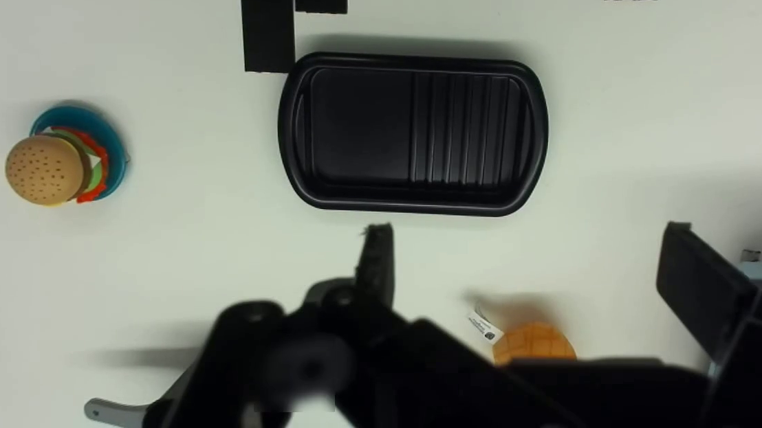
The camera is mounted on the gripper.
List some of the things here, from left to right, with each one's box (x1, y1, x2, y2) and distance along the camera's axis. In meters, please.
- toy hamburger: [6, 106, 127, 206], 0.489 m
- blue round dish: [30, 106, 127, 200], 0.512 m
- black rectangular tray: [278, 53, 548, 216], 0.507 m
- orange plush toy: [492, 322, 576, 365], 0.505 m

